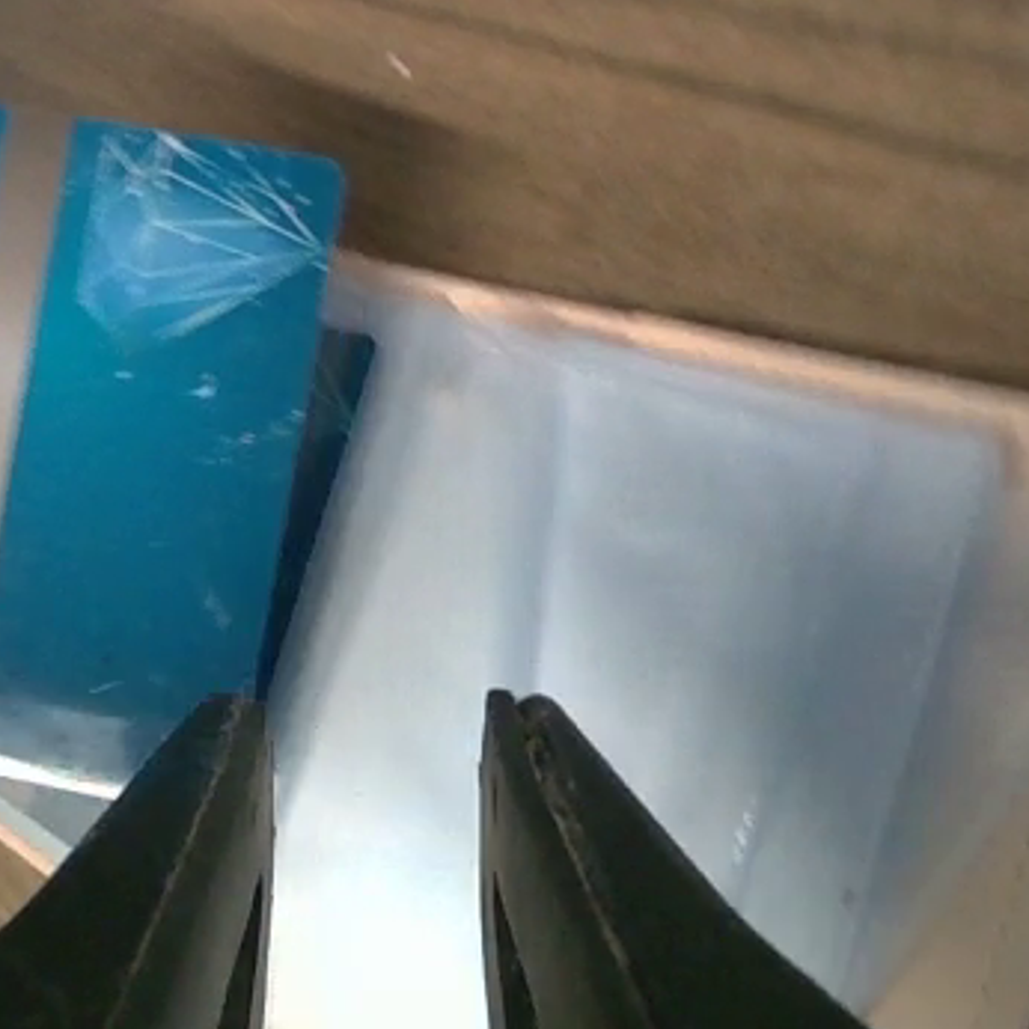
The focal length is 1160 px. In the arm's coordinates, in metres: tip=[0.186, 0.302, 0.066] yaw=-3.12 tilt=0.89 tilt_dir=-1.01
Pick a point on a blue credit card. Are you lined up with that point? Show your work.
Blue credit card: at (114, 331)
Going straight down, the gripper lands at: (621, 743)
Offset right in the image ≈ -0.050 m
Offset up in the image ≈ 0.050 m
Image right, in the arm's axes = (cos(yaw), sin(yaw)) = (cos(-3.12), sin(-3.12)) = (-1.000, -0.022)
Image up, in the arm's axes = (-sin(yaw), cos(yaw)) = (0.022, -1.000)
Move = offset right × image right + offset up × image up = -0.050 × (-1.000, -0.022) + 0.050 × (0.022, -1.000) = (0.051, -0.049) m
Goal = tip + move = (0.186, 0.302) + (0.051, -0.049) = (0.237, 0.253) m
Distance to move = √(0.051² + (-0.049)²) = 0.071 m
Lined up (within 0.02 m)? 0.071 ≥ 0.02, so no
